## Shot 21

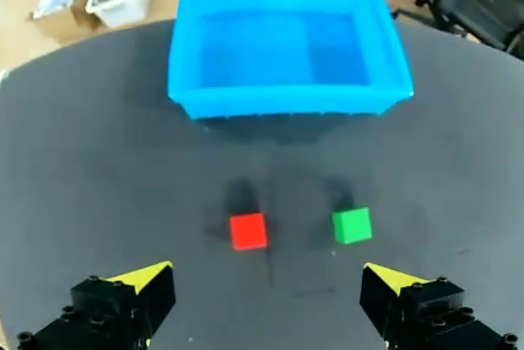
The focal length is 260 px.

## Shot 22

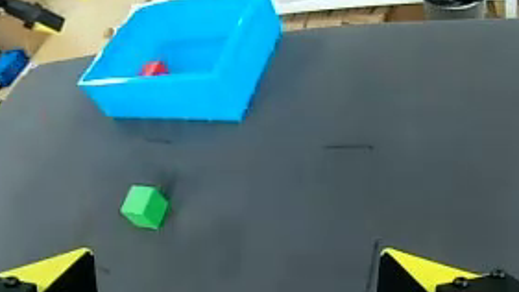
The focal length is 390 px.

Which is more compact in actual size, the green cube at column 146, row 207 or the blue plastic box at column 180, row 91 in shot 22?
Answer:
The green cube
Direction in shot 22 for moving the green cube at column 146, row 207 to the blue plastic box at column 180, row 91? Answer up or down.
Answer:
Up
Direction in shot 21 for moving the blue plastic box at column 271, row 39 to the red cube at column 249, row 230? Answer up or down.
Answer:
Down
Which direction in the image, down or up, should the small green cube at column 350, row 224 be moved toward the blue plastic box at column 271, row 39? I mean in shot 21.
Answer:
Up
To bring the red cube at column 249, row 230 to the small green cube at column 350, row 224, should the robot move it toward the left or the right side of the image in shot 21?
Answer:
Right
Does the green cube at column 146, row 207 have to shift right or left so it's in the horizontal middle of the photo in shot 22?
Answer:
Right
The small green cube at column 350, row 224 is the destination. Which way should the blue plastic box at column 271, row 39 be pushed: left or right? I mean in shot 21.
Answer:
Right
